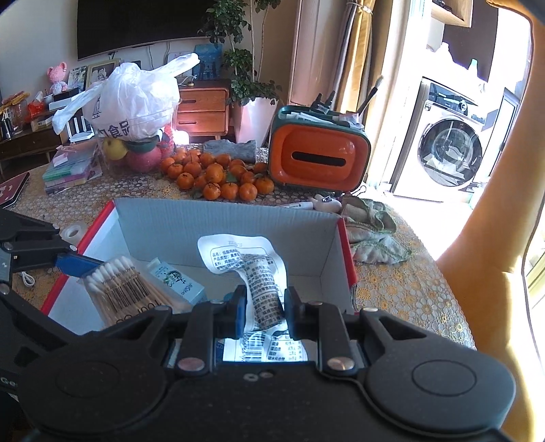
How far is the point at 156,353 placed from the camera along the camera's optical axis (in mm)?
62

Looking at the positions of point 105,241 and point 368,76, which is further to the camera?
point 368,76

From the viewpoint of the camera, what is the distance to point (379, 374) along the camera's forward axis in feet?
0.162

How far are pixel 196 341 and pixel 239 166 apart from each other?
0.469 meters

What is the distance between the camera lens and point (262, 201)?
46.9 cm

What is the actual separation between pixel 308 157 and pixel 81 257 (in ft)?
1.301

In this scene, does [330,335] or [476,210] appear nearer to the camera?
[330,335]

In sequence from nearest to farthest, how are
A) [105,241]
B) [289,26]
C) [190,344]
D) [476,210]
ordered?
[190,344] < [105,241] < [476,210] < [289,26]

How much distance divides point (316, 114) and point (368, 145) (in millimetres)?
126

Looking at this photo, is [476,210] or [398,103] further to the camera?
[398,103]

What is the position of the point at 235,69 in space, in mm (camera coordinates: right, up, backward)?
(-210, 1068, -1405)

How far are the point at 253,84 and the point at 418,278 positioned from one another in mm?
1496

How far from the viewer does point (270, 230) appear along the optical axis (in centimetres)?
28.9

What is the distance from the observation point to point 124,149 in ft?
1.531

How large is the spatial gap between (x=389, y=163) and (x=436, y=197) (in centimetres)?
52.2

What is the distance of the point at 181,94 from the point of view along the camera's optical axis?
1365 mm

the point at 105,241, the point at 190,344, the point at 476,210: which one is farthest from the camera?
the point at 476,210

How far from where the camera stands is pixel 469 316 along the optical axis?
1.276 ft

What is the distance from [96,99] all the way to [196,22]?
1.452 m

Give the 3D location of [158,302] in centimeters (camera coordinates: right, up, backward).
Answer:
(-7.2, -4.6, -15.1)

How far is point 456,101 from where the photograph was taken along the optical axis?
42.29 inches

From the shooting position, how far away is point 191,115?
1.466m

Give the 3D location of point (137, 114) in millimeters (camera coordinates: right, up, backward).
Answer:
(-253, 230, -410)
